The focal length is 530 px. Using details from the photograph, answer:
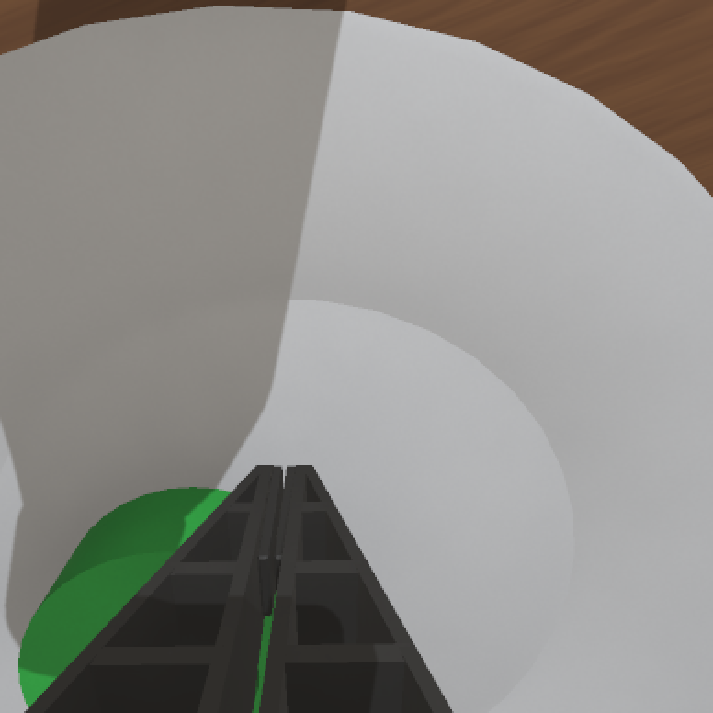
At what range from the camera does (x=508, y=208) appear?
0.298 ft

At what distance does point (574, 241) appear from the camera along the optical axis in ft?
0.307

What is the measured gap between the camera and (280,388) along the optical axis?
110mm

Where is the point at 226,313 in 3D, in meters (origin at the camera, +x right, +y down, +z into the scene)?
(-0.025, -0.009, 0.103)

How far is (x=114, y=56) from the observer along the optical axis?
3.00 inches

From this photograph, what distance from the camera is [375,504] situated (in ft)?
0.399

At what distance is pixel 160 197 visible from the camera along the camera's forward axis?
3.47 inches

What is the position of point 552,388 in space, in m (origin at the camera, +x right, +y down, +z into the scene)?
(0.040, 0.006, 0.111)

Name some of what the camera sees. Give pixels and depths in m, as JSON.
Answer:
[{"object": "plate", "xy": [340, 322], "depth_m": 0.105}]

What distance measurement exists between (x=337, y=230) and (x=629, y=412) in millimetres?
69

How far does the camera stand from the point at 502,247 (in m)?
0.095

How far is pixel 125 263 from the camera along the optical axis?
0.094m

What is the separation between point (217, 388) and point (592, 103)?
0.086m
